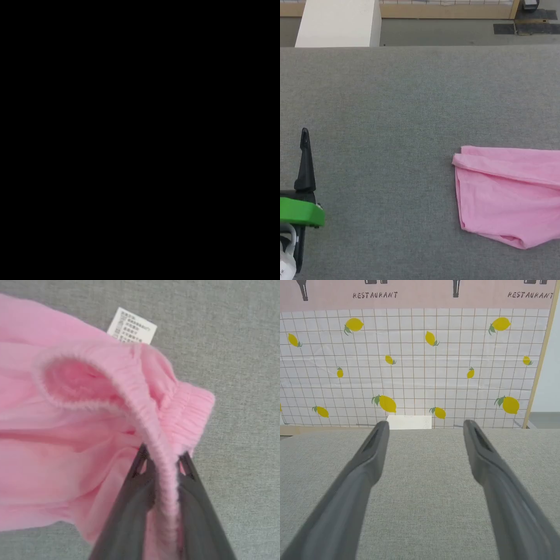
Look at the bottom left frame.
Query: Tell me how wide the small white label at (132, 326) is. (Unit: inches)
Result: 0.7 inches
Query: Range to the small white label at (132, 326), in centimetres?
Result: 14.0 centimetres
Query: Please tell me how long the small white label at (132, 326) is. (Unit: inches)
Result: 1.1 inches
